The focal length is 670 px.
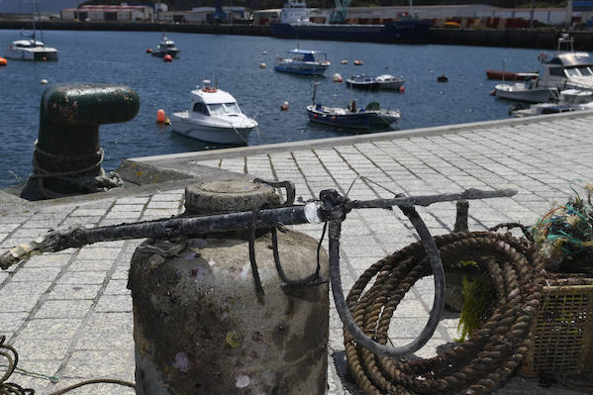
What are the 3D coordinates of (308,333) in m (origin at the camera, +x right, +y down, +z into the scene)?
(0.06, 0.65, 3.19)

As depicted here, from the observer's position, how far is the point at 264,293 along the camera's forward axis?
9.77 feet

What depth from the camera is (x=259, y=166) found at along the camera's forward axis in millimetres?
10578

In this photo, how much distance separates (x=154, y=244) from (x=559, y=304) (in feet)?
8.18

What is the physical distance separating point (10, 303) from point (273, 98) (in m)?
39.8

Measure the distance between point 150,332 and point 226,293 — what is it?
46 cm

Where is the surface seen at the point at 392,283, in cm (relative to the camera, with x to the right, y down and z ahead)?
(62, 56, 438)

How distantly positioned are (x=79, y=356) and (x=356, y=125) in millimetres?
25303

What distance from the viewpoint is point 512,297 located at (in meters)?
3.80

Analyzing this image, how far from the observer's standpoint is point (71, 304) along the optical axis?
17.0ft

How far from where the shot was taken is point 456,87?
2026 inches

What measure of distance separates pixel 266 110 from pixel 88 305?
3420 centimetres

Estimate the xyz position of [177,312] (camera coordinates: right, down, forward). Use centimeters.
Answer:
(-54, 52, 298)

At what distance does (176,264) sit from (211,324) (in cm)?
32

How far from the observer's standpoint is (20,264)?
5.99m

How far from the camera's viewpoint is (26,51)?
71.0 metres

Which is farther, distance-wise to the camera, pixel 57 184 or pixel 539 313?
pixel 57 184

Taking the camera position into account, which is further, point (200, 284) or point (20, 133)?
point (20, 133)

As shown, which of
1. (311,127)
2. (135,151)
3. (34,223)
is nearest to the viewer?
(34,223)

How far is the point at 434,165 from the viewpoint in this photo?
35.5ft

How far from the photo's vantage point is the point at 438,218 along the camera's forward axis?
7727 millimetres

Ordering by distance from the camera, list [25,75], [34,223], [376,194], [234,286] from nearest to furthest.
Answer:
[234,286] < [34,223] < [376,194] < [25,75]

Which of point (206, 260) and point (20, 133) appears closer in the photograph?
point (206, 260)
